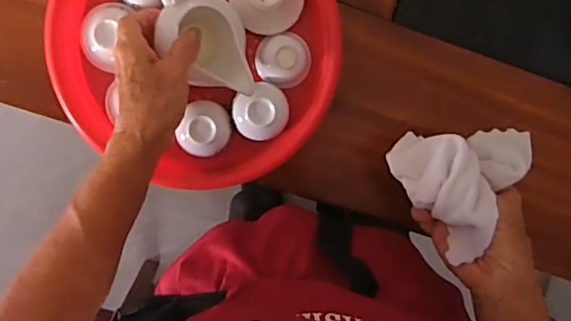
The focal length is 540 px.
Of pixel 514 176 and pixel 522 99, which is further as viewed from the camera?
pixel 522 99

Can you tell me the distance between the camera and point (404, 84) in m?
0.52

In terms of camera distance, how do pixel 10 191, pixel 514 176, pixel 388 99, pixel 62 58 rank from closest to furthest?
pixel 514 176 < pixel 62 58 < pixel 388 99 < pixel 10 191

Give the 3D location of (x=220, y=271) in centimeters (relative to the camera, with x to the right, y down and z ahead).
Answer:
(-5.5, 9.5, 45.6)

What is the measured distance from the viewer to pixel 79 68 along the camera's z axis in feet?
1.61

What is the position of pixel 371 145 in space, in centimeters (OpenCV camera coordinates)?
(8.7, -1.6, 54.1)

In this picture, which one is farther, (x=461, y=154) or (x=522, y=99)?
(x=522, y=99)

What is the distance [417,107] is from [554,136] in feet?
0.49

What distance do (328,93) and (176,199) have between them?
2.671 ft

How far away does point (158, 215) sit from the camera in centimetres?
124.3

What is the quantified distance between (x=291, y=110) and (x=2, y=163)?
3.123 ft

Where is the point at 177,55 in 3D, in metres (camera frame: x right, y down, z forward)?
(-0.084, -0.082, 0.418)

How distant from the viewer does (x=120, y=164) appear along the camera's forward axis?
0.37 m

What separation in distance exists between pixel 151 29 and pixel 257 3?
0.09 metres

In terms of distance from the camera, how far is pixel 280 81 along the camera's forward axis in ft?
1.67

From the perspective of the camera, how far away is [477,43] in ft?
1.80

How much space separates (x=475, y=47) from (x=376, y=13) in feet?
0.38

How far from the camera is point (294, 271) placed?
0.42 m

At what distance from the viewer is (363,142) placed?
1.773 feet

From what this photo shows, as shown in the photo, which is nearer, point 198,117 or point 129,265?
point 198,117

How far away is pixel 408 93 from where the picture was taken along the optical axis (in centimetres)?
52.6

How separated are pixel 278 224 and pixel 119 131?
17.4 centimetres

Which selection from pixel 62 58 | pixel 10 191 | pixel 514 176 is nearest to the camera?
pixel 514 176
